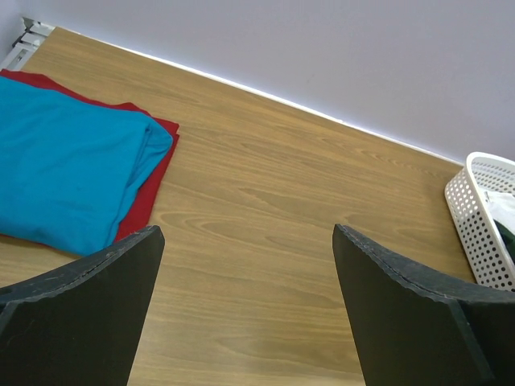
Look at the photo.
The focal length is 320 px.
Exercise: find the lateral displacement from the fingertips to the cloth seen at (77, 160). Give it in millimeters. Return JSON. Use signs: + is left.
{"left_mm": 219}
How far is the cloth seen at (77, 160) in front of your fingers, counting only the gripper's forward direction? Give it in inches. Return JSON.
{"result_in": 7.8}
